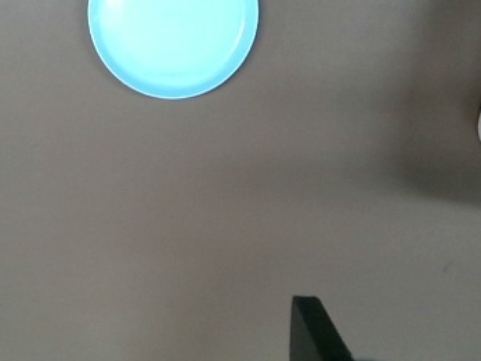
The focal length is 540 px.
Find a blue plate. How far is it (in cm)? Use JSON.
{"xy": [172, 3], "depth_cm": 59.2}
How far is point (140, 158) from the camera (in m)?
0.631
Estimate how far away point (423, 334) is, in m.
0.661
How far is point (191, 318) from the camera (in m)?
0.667
